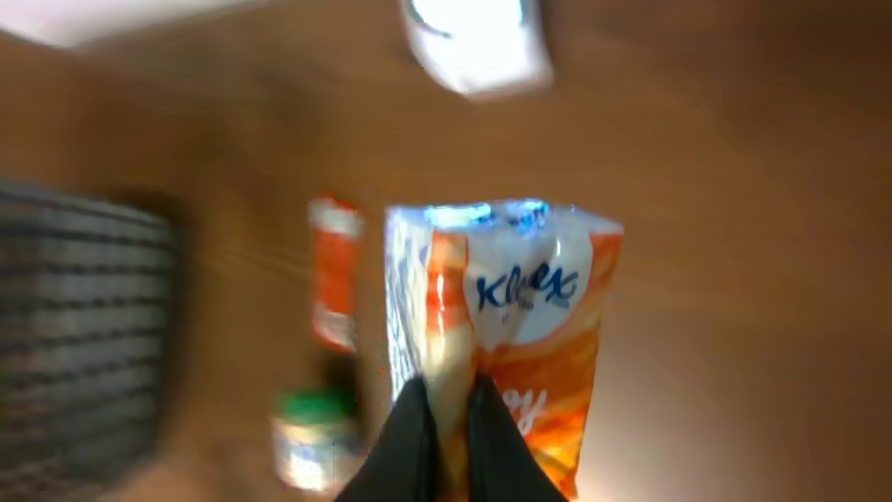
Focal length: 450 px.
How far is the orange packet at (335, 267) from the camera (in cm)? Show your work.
Actual size ~ 15.5 cm
Edge pixels: (335, 200), (335, 347)
Size in pixels = 347 - 200 = 147 px
Depth = focal length * actual size / size in pixels = 450 * 15.5 / 147 = 47.4 cm
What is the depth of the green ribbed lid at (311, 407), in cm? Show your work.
Actual size ~ 7.2 cm
Edge pixels: (280, 410), (354, 404)
Size in pixels = sqrt((354 - 280)**2 + (410 - 404)**2) = 74 px
Depth = focal length * actual size / size in pixels = 450 * 7.2 / 74 = 43.8 cm
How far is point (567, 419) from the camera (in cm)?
10.4
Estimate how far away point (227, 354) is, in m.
0.534
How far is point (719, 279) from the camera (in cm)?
34.1
